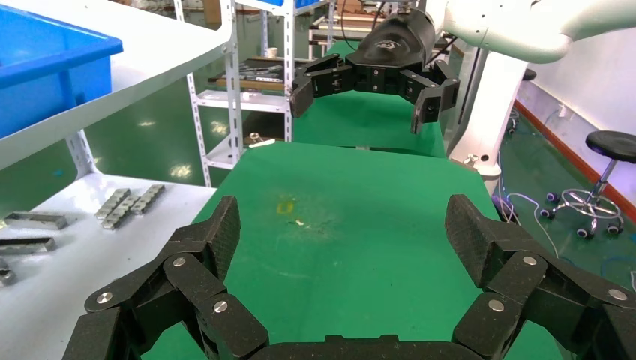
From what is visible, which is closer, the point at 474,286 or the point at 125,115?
the point at 474,286

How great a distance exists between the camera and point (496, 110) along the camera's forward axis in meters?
1.743

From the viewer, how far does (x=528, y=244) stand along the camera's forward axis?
0.115 metres

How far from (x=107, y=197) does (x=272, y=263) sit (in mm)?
579

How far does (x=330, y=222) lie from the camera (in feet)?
2.068

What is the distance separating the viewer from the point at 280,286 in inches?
19.73

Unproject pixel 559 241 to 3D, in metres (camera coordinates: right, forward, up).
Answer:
(1.484, 1.990, -0.357)

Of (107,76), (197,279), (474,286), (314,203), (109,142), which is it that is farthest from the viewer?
(109,142)

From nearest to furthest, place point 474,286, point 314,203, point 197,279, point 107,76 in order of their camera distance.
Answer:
point 197,279 < point 107,76 < point 474,286 < point 314,203

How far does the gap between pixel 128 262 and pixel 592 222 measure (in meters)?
2.549

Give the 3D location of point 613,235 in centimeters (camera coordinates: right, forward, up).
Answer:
(188.7, 206.8, -33.2)

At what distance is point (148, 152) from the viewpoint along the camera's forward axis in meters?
2.541

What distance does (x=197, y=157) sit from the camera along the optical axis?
8.220 ft

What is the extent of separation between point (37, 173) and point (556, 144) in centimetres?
422.3

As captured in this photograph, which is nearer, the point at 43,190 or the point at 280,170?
the point at 280,170

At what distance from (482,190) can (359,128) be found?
2.368 ft

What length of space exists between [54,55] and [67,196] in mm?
689

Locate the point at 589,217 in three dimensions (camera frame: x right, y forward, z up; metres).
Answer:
(1.846, 2.206, -0.232)

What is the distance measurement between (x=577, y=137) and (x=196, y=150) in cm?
321.2

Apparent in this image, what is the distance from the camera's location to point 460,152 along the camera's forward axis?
1884 mm

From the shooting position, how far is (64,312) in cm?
56.2

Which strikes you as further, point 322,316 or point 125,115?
point 125,115

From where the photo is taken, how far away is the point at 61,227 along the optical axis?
0.734m
